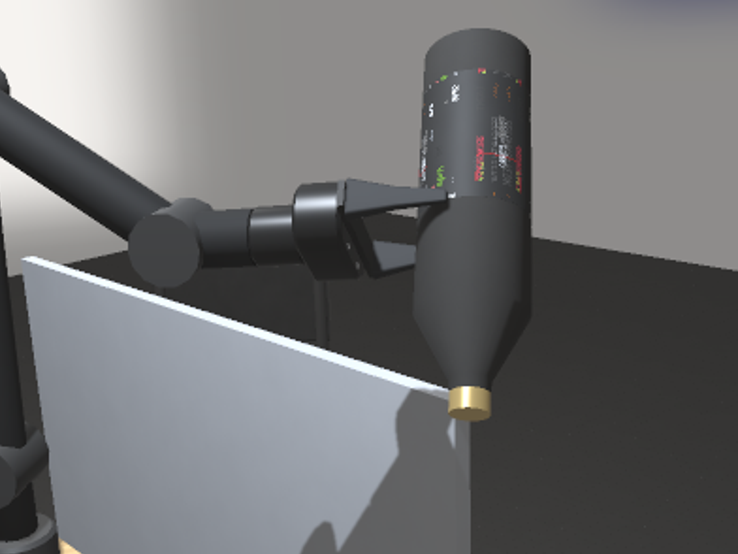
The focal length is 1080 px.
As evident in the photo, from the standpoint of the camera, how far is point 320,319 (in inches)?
98.26

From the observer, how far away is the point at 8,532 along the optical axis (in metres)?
0.98

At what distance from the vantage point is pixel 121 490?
60.03 inches

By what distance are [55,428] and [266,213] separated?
92.3cm

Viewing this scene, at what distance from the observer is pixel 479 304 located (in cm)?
78.1

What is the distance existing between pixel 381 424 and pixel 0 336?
0.38 m

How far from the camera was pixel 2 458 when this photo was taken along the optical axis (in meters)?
0.95

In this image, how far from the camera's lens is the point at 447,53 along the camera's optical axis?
2.897ft

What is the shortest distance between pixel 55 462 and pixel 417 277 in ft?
3.45

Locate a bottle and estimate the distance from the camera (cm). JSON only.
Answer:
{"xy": [477, 211], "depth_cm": 80.8}

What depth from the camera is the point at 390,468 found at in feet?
3.52

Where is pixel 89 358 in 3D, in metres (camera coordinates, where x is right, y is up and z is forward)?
(-0.398, -0.116, 1.510)

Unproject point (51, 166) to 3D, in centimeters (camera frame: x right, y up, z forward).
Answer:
(-26.2, 9.1, 88.0)

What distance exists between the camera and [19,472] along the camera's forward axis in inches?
37.90
